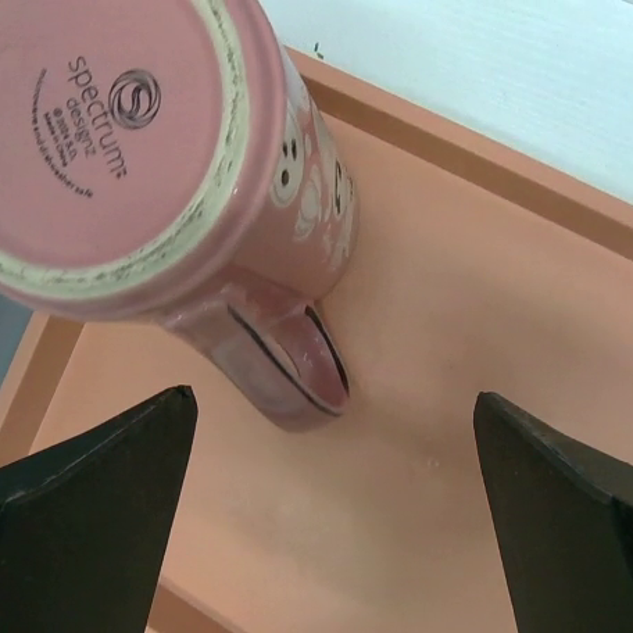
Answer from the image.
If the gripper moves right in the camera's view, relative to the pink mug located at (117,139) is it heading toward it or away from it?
Away from it.
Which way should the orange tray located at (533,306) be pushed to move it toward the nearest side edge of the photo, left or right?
Right.
